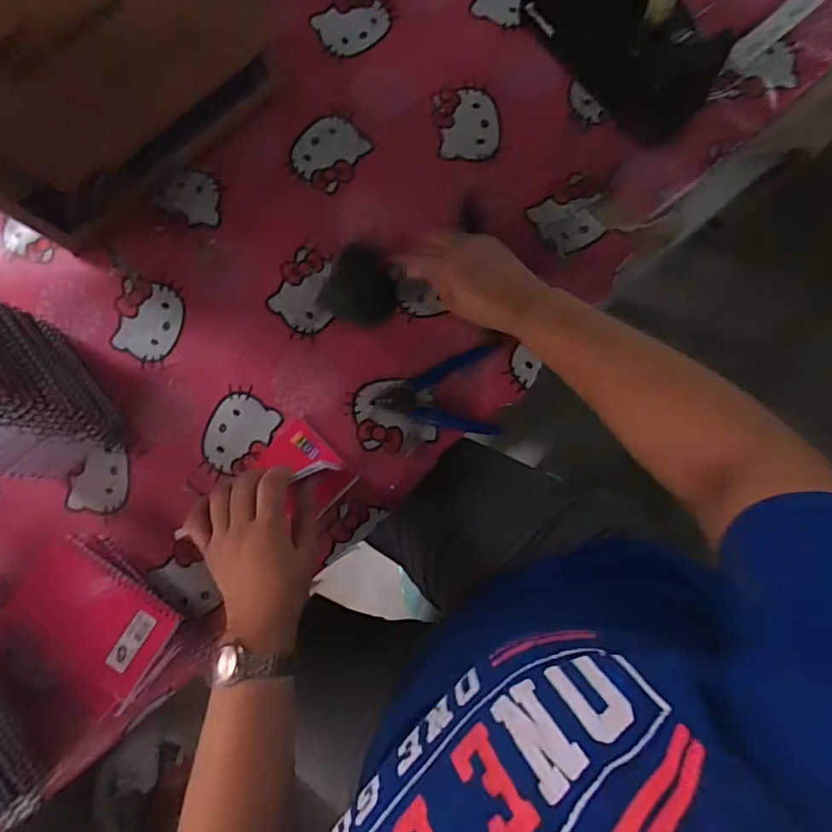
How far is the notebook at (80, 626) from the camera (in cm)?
46.0
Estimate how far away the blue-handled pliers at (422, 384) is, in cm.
50.7
